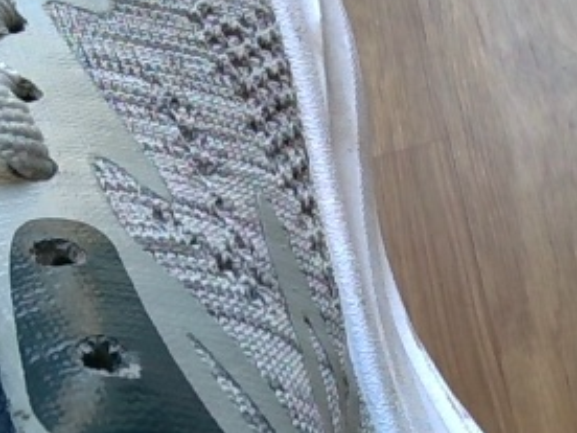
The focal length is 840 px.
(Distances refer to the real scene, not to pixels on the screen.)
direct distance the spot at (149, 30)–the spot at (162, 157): 3 centimetres.
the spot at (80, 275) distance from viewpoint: 7 centimetres.
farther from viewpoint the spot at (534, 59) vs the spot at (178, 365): The spot at (534, 59).
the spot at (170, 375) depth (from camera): 7 centimetres.
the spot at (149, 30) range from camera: 11 centimetres.
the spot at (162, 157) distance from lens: 9 centimetres.
